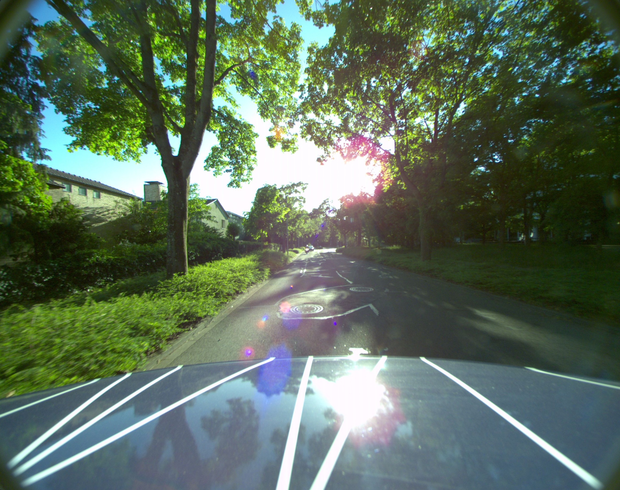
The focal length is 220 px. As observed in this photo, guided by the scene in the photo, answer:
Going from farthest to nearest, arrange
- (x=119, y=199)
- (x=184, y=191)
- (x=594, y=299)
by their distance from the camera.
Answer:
(x=119, y=199)
(x=184, y=191)
(x=594, y=299)

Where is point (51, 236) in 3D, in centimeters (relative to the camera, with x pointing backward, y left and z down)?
(-747, 892, -38)

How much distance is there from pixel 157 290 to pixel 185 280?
27.0 inches

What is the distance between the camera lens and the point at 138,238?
17415mm

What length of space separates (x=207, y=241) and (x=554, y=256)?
73.6 feet

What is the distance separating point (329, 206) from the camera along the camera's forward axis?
154 ft

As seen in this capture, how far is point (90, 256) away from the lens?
7.49 meters

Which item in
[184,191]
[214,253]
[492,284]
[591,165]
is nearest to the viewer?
[184,191]

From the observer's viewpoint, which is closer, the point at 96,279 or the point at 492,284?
the point at 492,284

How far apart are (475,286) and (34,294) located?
12723 millimetres

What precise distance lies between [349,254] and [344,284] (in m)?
20.0

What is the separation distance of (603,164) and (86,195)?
27.5 m

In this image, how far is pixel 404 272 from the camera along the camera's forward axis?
12150 millimetres

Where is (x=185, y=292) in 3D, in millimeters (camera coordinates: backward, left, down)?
(-5236, 3037, 1089)

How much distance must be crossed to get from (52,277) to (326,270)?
41.6 ft

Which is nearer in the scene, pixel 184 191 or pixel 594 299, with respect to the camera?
pixel 594 299

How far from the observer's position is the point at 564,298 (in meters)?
4.67

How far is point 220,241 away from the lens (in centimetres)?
1952

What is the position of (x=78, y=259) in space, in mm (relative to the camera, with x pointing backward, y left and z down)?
(-7191, 7675, 396)

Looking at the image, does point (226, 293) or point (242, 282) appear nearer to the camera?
point (226, 293)

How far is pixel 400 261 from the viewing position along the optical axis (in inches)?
613

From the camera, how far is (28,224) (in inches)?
249

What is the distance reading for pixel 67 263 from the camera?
7.02 metres
